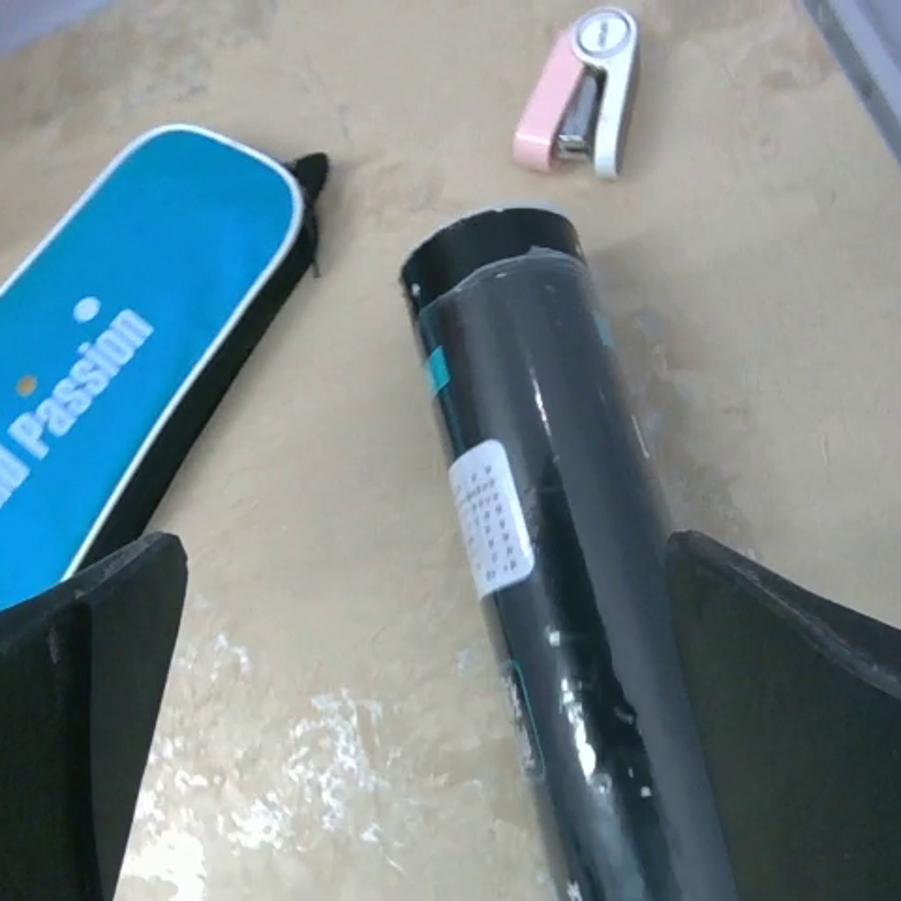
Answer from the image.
the tube approach depth from fingertips (m) = 0.064
